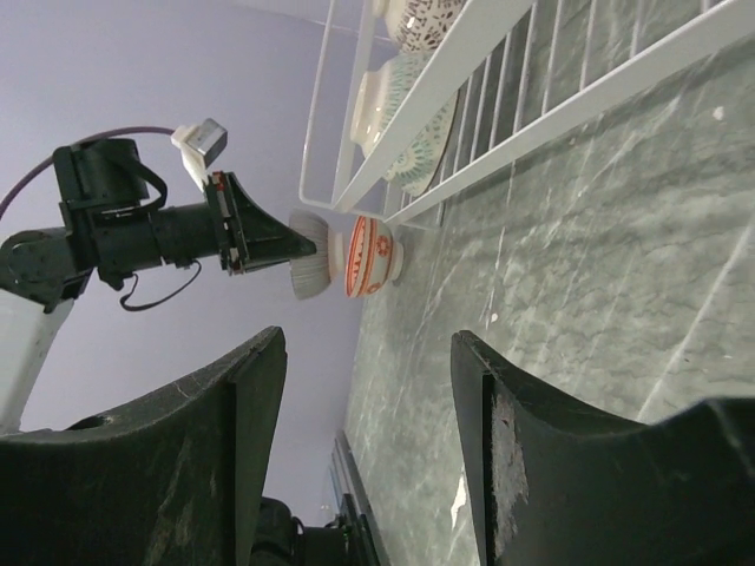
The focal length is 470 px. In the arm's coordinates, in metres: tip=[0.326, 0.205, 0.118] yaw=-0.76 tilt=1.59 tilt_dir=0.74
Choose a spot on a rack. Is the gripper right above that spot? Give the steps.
Rack: at (491, 38)
Going straight down, the gripper lands at: (665, 380)
Gap right in the picture ≈ 0.080 m, after correcting for the viewing angle (in raw pixels, the point is left of the landing spot)
Gap up in the picture ≈ 0.045 m
Picture right, in the arm's axes = (cos(yaw), sin(yaw)) = (cos(-0.76), sin(-0.76)) = (0.725, -0.689)
Picture up, in the arm's axes = (-sin(yaw), cos(yaw)) = (0.689, 0.725)
Move = gap right * picture right + gap up * picture up = 0.080 * (0.725, -0.689) + 0.045 * (0.689, 0.725) = (0.089, -0.022) m
New position = tip + move = (0.326, 0.205) + (0.089, -0.022) = (0.415, 0.183) m
Distance to move = sqrt(0.089^2 + (-0.022)^2) = 0.092 m
Lined up (within 0.02 m)? 0.092 >= 0.02, so no
